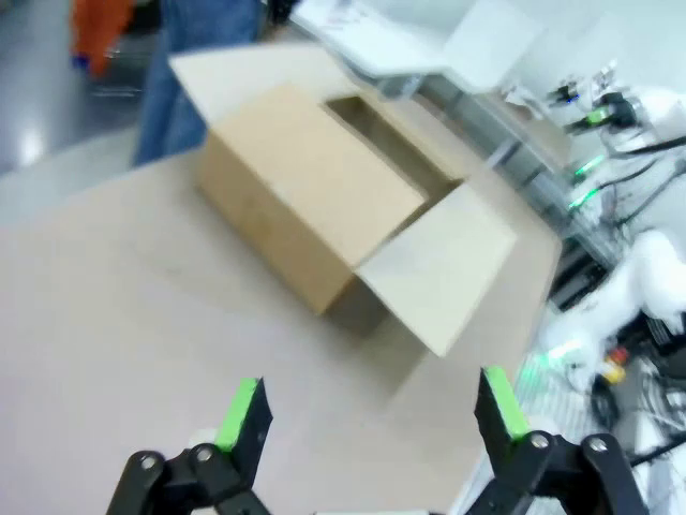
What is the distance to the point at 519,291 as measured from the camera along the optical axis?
28.05 inches

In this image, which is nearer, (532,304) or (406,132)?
(406,132)

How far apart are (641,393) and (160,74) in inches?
72.42

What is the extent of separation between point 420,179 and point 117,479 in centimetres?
58.1

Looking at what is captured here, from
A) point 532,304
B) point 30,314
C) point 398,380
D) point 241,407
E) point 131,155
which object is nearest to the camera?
point 241,407

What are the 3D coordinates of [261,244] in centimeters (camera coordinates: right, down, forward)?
(-10.1, -2.4, 47.4)

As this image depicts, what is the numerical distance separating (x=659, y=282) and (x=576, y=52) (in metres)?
2.70

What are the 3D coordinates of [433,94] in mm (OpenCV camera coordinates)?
(795, -1471, 3126)

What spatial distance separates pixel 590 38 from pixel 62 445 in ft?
11.52

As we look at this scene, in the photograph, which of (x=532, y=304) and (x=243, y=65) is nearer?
(x=243, y=65)

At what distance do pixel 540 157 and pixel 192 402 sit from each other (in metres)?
1.84

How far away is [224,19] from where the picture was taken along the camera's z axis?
3.055ft

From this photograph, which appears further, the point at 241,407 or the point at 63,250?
the point at 63,250

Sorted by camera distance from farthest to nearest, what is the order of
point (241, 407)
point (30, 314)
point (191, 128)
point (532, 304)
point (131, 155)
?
point (131, 155), point (191, 128), point (532, 304), point (30, 314), point (241, 407)

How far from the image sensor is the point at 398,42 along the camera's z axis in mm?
1356

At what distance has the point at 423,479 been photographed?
0.40m

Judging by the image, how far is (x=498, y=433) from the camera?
10.2 centimetres

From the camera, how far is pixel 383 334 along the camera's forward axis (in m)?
0.50

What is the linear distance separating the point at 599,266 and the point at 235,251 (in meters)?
1.83

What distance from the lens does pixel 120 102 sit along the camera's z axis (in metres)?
1.67

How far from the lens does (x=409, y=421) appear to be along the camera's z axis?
44.0cm

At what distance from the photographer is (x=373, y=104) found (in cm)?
55.9

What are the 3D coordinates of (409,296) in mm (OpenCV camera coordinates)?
(74, 36, 422)
